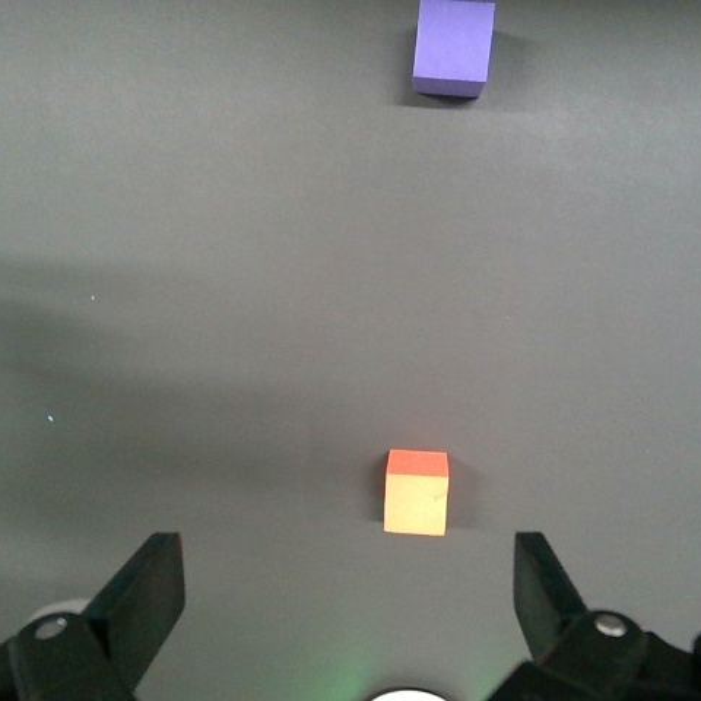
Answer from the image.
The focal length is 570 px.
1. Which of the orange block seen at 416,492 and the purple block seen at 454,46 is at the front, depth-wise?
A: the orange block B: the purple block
B
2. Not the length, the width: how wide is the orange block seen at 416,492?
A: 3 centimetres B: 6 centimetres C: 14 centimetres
B
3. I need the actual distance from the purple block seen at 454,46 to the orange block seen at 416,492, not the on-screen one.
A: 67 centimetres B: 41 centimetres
B
